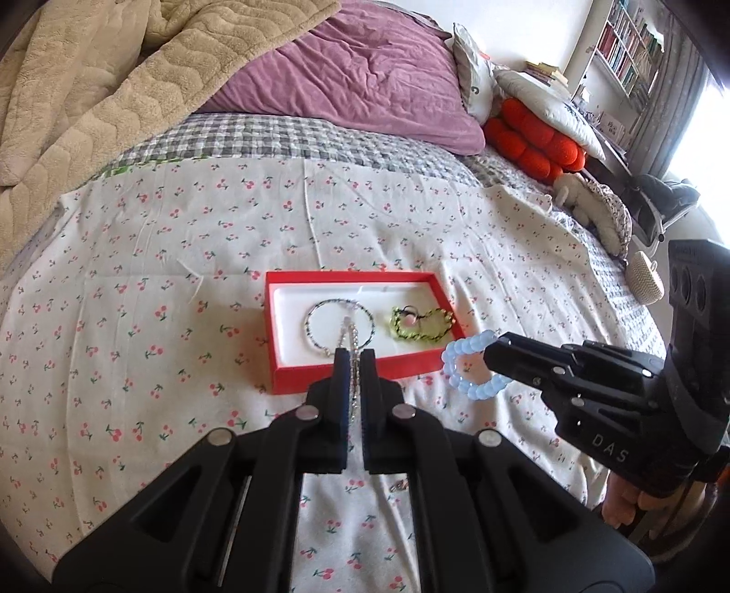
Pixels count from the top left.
The bed seen at (x=137, y=319) is less than 400 millimetres from camera, true? Answer: yep
How distant is the open red box seen at (x=292, y=370) from the surface at (x=403, y=87)? Answer: 706 millimetres
How much distance separates the camera from the purple duvet seen at (x=365, y=78)? Answer: 535 millimetres
How much is the distance from the bed seen at (x=137, y=319) to the purple duvet seen at (x=365, y=78)? Answer: 666 millimetres
How far is the open red box seen at (x=292, y=370) from me, looking through this camera? Answer: 188 millimetres
Guess how far the surface at (x=147, y=213) is from the lens. Answer: 289 millimetres
Compute the depth of the surface at (x=403, y=87) in camera coordinates. Answer: 575 millimetres
What's the z-distance of the surface at (x=140, y=219) from the camera? Answer: 278 millimetres
